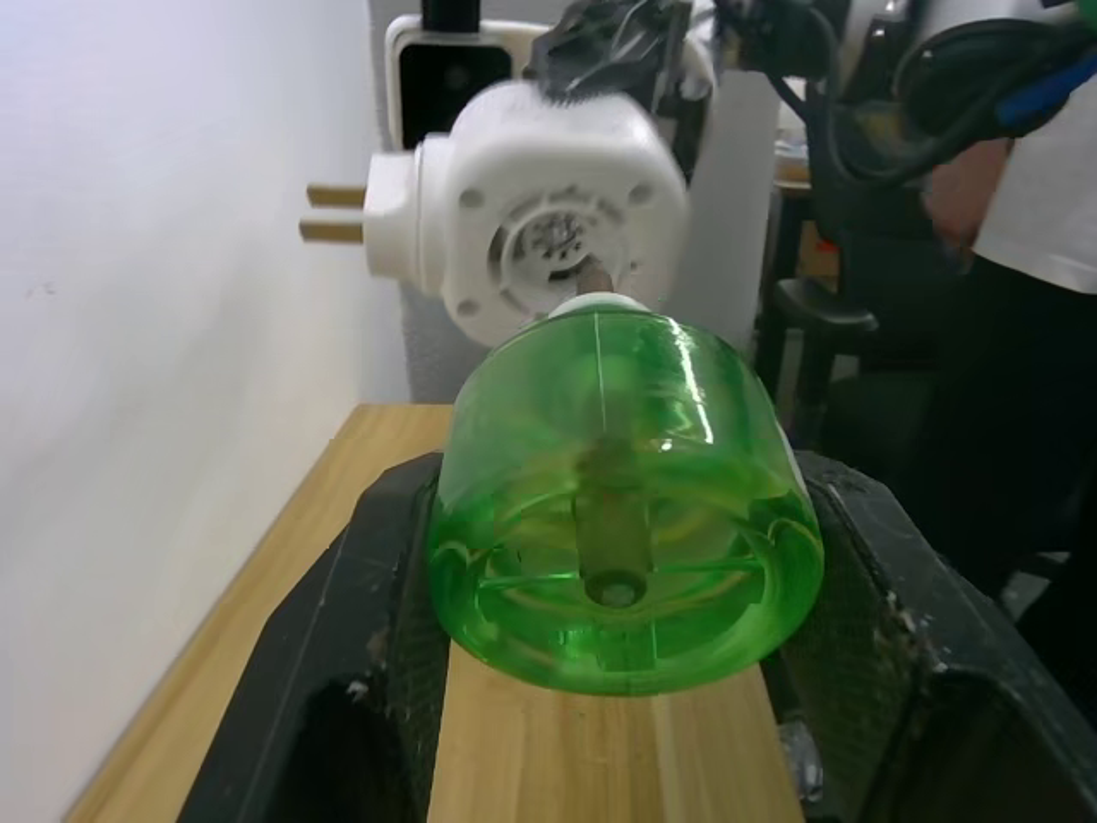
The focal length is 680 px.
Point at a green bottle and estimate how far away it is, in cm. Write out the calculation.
Pixel: (626, 547)
Edges: (445, 461), (820, 545)
Apparent span = √((820 - 445)² + (545 - 461)²) = 384 px
Actual span ≈ 4.1 cm
Distance = focal length × actual span / apparent span = 680 × 4.1 / 384 = 7.3 cm
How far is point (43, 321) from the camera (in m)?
0.25
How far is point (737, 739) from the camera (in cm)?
26.8
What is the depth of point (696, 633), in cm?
7.6
